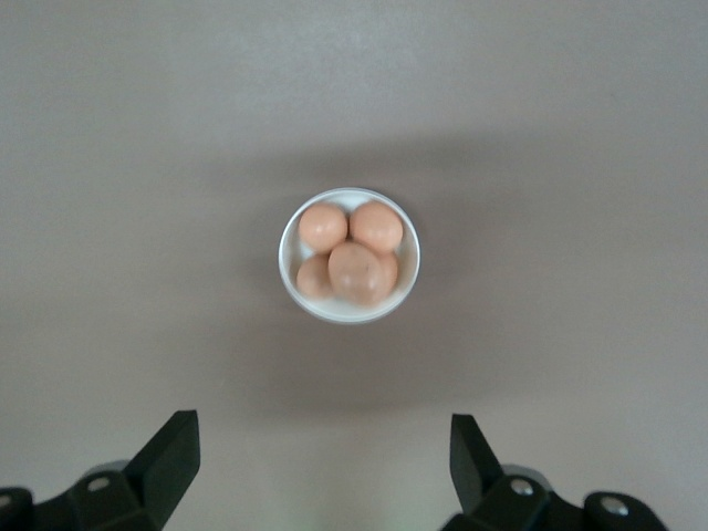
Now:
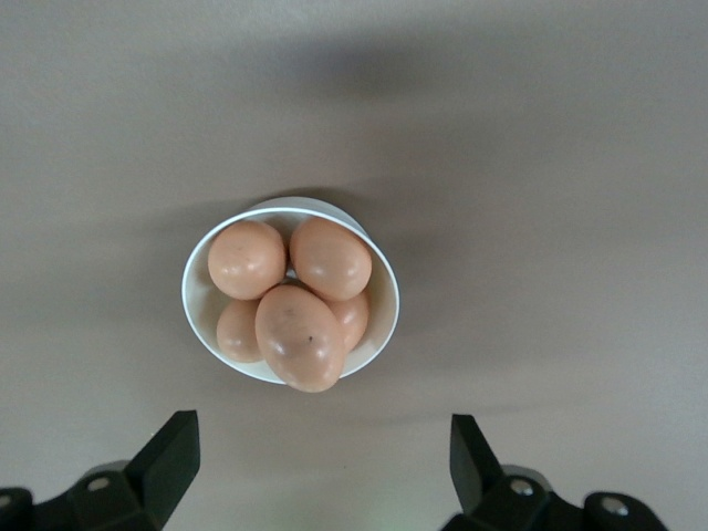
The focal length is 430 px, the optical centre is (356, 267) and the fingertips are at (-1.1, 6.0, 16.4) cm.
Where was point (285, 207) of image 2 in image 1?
[354, 190]
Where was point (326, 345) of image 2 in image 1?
[375, 275]
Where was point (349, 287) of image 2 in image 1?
[389, 243]
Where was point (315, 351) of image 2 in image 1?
[369, 277]
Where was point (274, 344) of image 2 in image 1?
[343, 274]
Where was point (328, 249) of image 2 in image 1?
[377, 218]
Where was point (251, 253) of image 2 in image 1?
[328, 220]
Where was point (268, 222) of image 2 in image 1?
[337, 205]
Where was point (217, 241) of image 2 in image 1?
[307, 212]
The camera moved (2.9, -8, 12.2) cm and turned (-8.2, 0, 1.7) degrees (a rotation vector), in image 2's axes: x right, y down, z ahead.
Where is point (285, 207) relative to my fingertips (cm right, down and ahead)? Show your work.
In image 1: (354, 190)
Lens distortion: small
Corrected for the turn = (354, 190) rotated by (8.2, 0, -1.7) degrees = (351, 124)
Parallax in y = 124 - 207 = -83 px
Pixels from centre = 124 - 267 = -143 px
Depth = (focal length * move down - pixels from centre * move ahead) / parallax = (430 * (-8) - (-143) * 12.2) / (-83) = (-3440 - (-1744.6)) / (-83) = -1695.4 / (-83) = 20.4 cm
Right of the camera = (x - centre x) * depth / focal length = (285 - 356) * 20.4 / 430 = -3.4 cm
Down from the camera = (y - centre y) * depth / focal length = (207 - 267) * 20.4 / 430 = -2.8 cm
From the fingertips = (right, down, depth) - fingertips = (-3.4, -2.8, 20.4) - (-1.1, 6.0, 16.4) = (-2.3, -8.8, 4.0) cm
Would the fingertips close on that exact spot? no
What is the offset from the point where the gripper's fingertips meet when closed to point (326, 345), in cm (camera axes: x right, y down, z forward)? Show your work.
In image 1: (375, 275)
Lens distortion: small
Corrected for the turn = (375, 275) rotated by (8.2, 0, -1.7) degrees = (374, 213)
Parallax in y = 213 - 345 = -132 px
Pixels from centre = 213 - 267 = -54 px
Depth = (focal length * move down - pixels from centre * move ahead) / parallax = (430 * (-8) - (-54) * 12.2) / (-132) = (-3440 - (-658.8)) / (-132) = -2781.2 / (-132) = 21.1 cm
Right of the camera = (x - centre x) * depth / focal length = (326 - 356) * 21.1 / 430 = -1.5 cm
Down from the camera = (y - centre y) * depth / focal length = (345 - 267) * 21.1 / 430 = 3.8 cm
From the fingertips = (right, down, depth) - fingertips = (-1.5, 3.8, 21.1) - (-1.1, 6.0, 16.4) = (-0.4, -2.2, 4.7) cm
Would the fingertips close on that exact spot? no
